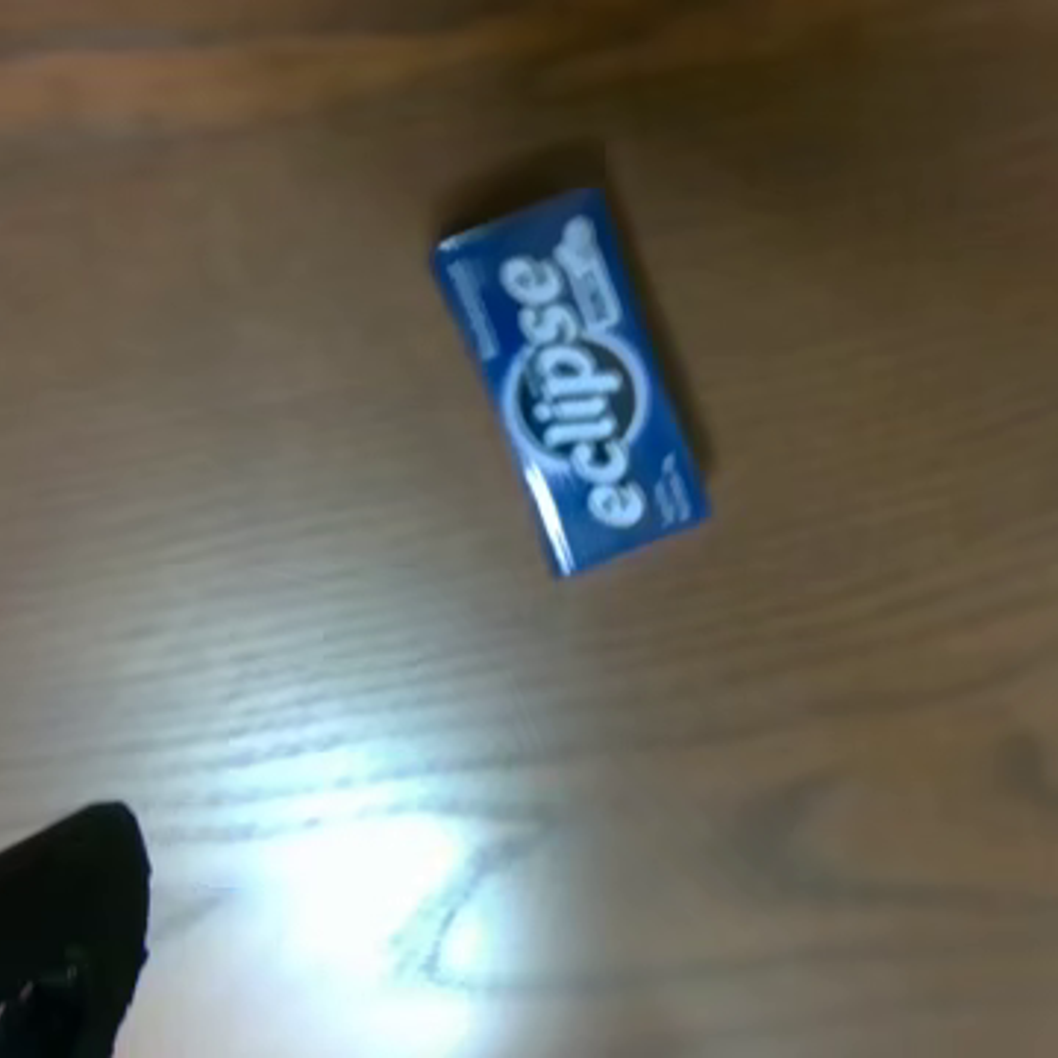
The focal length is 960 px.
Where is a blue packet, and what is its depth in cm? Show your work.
Pixel: (530, 268)
Endpoints: (512, 216), (637, 546)
Size in pixels = sqrt((637 - 512)**2 + (546 - 216)**2) = 353 px
Actual size ~ 7.5 cm
Depth = focal length * actual size / size in pixels = 960 * 7.5 / 353 = 20.4 cm
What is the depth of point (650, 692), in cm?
24.4
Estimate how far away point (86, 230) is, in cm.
20.9
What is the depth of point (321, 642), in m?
0.232
